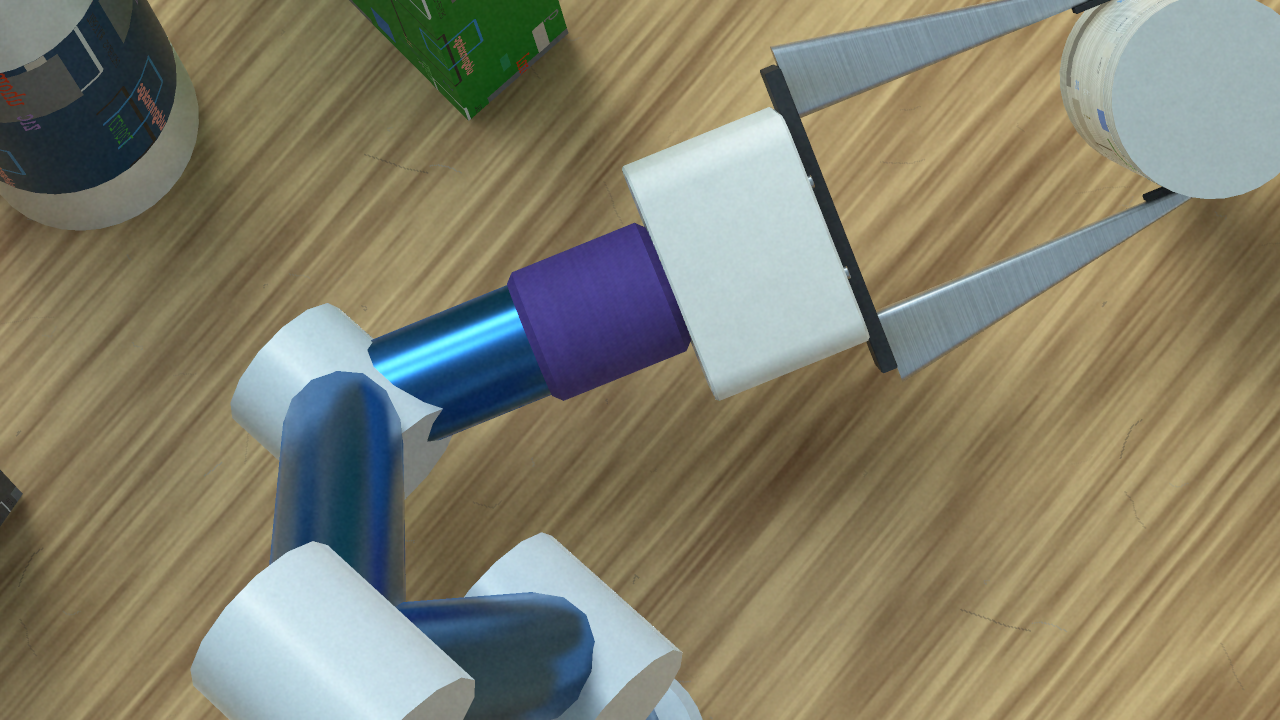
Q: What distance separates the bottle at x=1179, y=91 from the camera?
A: About 1.22 m.
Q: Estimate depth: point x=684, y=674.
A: About 1.36 m.
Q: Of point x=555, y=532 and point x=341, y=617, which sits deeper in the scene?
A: Point x=555, y=532.
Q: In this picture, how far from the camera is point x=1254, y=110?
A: About 1.22 m.
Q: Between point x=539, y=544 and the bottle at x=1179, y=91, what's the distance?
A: About 0.26 m.
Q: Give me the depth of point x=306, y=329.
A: About 1.27 m.
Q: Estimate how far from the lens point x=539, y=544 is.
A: About 1.18 m.
